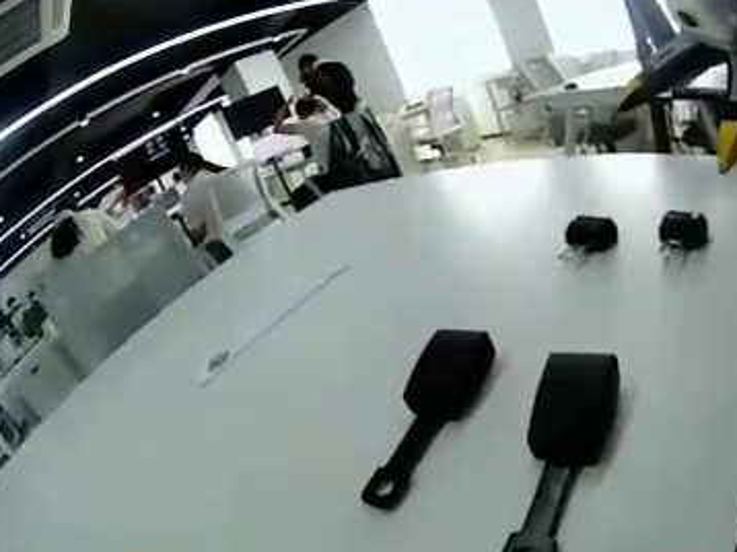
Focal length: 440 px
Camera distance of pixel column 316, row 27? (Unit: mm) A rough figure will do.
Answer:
About 5220 mm
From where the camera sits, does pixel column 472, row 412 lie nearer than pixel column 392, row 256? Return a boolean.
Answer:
True
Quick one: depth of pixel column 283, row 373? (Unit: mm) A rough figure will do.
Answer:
About 448 mm
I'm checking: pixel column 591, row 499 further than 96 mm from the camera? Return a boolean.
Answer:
True
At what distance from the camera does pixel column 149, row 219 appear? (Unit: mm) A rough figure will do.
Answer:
About 1137 mm
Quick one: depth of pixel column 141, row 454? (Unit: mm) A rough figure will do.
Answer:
About 437 mm
